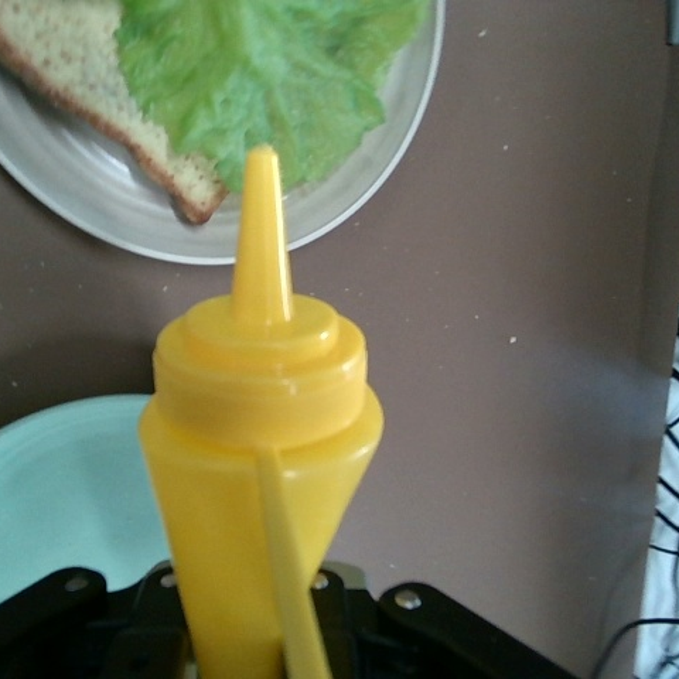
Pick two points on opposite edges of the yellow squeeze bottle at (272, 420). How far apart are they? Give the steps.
True span ≈ 4.2 cm
Edges: (154, 397), (378, 441)
Apparent span = sqrt((378 - 154)^2 + (441 - 397)^2) = 228 px
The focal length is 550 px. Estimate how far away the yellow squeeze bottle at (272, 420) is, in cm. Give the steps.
Distance = focal length * true span / apparent span = 550 * 4.2 / 228 = 10.1 cm
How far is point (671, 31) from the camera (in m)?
0.321
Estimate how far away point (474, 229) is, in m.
0.317
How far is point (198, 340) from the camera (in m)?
0.097
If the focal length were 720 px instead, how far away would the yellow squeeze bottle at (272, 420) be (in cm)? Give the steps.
Distance = focal length * true span / apparent span = 720 * 4.2 / 228 = 13.3 cm
